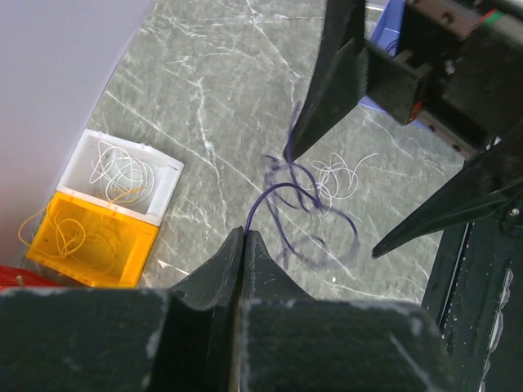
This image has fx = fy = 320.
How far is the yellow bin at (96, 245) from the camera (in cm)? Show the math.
Physical span ≈ 18.4 cm
Edges: (42, 224), (143, 264)
Span in the image = √((143 − 42)² + (264 − 224)²) = 109 px
Distance = focal length × physical span ÷ span in the image = 320 × 18.4 ÷ 109 = 54.0 cm
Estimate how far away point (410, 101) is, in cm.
19.7
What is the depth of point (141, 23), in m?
0.708
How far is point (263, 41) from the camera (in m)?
0.644
